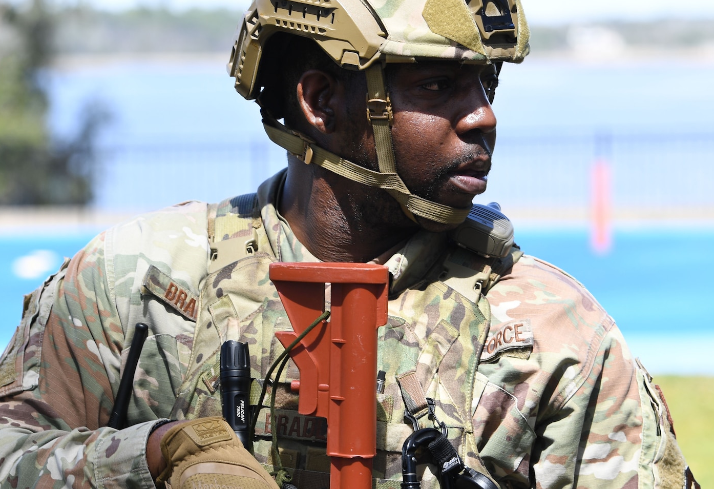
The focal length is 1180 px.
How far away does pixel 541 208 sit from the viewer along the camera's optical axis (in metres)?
19.8

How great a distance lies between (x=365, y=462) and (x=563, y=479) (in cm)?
45

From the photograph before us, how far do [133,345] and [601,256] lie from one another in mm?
14127

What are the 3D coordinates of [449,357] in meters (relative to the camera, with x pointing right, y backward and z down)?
(0.19, -2.41, 0.23)

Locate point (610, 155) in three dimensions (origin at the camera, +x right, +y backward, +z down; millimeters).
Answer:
(4974, -22807, -1752)

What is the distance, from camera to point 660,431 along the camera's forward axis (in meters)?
2.43

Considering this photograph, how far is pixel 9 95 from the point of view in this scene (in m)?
22.4

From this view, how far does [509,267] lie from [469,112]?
1.33 feet

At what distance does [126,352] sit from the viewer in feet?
8.07

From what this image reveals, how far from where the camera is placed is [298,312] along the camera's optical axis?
2252 mm

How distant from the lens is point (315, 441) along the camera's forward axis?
2371 millimetres

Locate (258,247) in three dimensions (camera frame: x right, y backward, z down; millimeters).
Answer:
(-216, -2607, 7)

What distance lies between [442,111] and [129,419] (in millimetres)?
915

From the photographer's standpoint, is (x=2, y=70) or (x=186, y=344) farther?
(x=2, y=70)

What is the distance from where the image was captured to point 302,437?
238 cm

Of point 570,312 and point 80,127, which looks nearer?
point 570,312

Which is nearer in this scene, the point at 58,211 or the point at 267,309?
the point at 267,309

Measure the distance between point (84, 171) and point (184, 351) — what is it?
20.3 metres

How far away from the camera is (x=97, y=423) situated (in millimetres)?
2502

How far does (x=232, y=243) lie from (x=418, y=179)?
46cm

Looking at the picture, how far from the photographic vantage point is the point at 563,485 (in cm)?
237
